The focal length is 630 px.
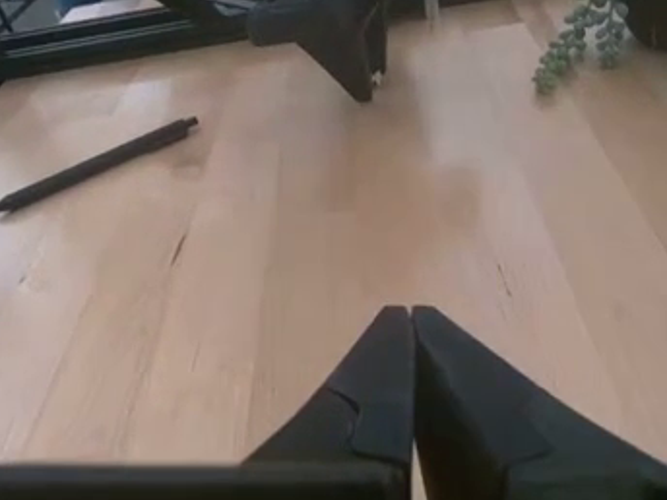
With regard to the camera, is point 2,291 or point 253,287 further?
point 2,291

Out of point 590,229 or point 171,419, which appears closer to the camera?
point 171,419

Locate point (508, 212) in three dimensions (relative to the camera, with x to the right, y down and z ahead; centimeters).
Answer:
(9.0, -1.9, 32.2)

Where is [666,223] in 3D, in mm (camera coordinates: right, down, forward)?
(158, -12, 294)

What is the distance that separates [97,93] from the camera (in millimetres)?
528

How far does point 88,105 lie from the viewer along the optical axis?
1.685 feet

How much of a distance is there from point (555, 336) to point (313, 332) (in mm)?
103

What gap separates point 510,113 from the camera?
1.287ft

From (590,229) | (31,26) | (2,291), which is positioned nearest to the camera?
(590,229)

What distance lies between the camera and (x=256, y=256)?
330 millimetres

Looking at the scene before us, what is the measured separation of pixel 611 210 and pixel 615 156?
0.163ft

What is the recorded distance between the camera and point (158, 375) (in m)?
0.28

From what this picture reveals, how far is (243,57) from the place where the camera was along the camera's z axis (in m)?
0.53

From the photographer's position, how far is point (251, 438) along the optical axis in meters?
0.25

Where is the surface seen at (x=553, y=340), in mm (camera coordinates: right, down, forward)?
(90, 37, 256)

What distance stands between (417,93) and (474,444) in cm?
38.6

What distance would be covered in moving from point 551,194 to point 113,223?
24.8 cm

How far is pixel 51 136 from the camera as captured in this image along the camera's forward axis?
0.48m

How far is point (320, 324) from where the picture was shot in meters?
0.29

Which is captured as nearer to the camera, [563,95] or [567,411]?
[567,411]

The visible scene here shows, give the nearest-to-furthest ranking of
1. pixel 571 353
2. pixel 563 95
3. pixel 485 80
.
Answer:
pixel 571 353 < pixel 563 95 < pixel 485 80

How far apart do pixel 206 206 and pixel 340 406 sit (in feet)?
1.03

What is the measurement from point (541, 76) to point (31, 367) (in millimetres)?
342
